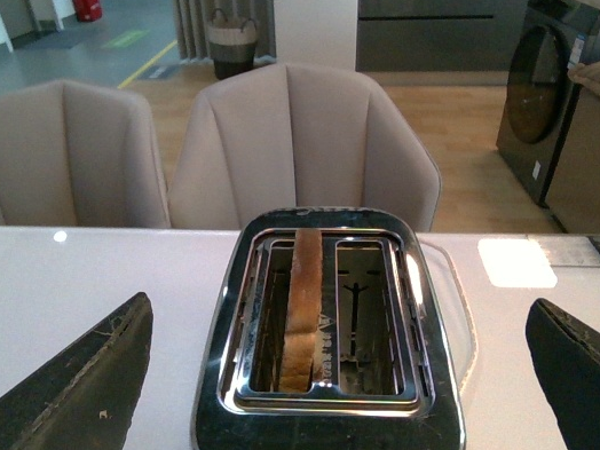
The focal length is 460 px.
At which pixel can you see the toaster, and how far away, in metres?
[330, 331], 0.303 metres

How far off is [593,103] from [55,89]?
1.812 m

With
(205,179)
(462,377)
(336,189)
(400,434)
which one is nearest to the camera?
(400,434)

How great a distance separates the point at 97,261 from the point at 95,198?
0.220m

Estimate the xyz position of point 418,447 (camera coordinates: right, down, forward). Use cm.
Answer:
(6.2, 11.5, 23.9)

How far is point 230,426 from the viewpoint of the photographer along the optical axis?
25.1cm

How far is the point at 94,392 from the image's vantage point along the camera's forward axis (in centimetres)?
7.7

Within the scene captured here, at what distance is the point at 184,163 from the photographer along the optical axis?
80.3cm

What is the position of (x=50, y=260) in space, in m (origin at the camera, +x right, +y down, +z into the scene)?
(-0.378, 0.054, 0.691)

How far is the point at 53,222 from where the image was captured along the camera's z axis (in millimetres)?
890

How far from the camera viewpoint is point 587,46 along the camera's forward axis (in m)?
1.749

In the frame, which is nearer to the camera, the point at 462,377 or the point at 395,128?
the point at 462,377

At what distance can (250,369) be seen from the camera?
28.4 cm

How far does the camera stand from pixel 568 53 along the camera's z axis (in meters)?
1.874

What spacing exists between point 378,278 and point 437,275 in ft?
0.853

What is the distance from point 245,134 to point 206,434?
68.2 centimetres

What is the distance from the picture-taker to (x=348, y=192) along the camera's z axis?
923mm

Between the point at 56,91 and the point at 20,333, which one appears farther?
the point at 56,91
